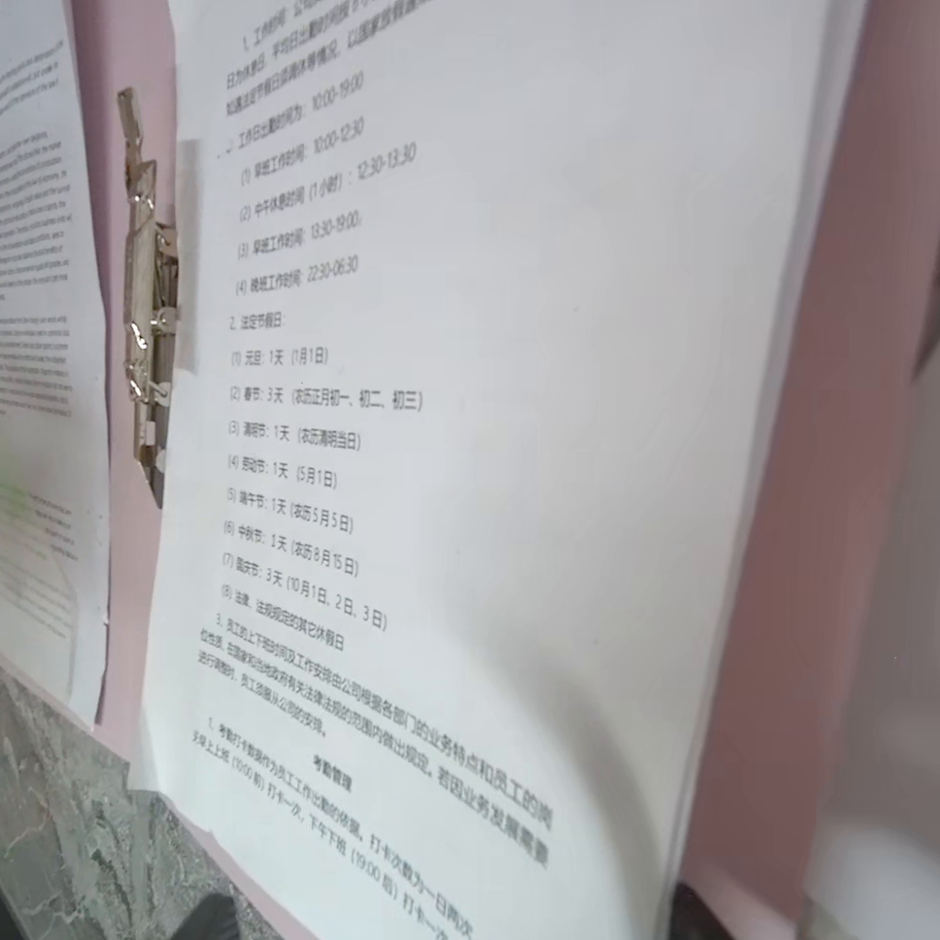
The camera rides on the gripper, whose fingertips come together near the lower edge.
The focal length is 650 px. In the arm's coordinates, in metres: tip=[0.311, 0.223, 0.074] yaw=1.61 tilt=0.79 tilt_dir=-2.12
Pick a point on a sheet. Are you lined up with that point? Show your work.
Sheet: pixel (0, 92)
Going straight down, the gripper lands at: (596, 795)
Error right in the picture ~ -0.310 m
Error up in the picture ~ 0.247 m
Picture right, in the arm's axes = (cos(yaw), sin(yaw)) = (cos(1.61), sin(1.61)) = (-0.039, 0.999)
Picture up, in the arm's axes = (-sin(yaw), cos(yaw)) = (-0.999, -0.039)
Move = error right * picture right + error up * picture up = -0.310 * (-0.039, 0.999) + 0.247 * (-0.999, -0.039) = (-0.235, -0.319) m
Goal = tip + move = (0.311, 0.223) + (-0.235, -0.319) = (0.076, -0.096) m
Distance to move = sqrt((-0.235)**2 + (-0.319)**2) = 0.396 m
Lined up (within 0.02 m)? 0.396 >= 0.02, so no
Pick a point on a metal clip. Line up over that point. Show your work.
Metal clip: pixel (149, 238)
Going straight down, the gripper lands at: (596, 795)
Error right in the picture ~ -0.159 m
Error up in the picture ~ 0.143 m
Picture right, in the arm's axes = (cos(yaw), sin(yaw)) = (cos(1.61), sin(1.61)) = (-0.039, 0.999)
Picture up, in the arm's axes = (-sin(yaw), cos(yaw)) = (-0.999, -0.039)
Move = error right * picture right + error up * picture up = -0.159 * (-0.039, 0.999) + 0.143 * (-0.999, -0.039) = (-0.137, -0.164) m
Goal = tip + move = (0.311, 0.223) + (-0.137, -0.164) = (0.174, 0.059) m
Distance to move = sqrt((-0.137)**2 + (-0.164)**2) = 0.214 m
Lined up before the move (within 0.02 m)? 0.214 >= 0.02, so no
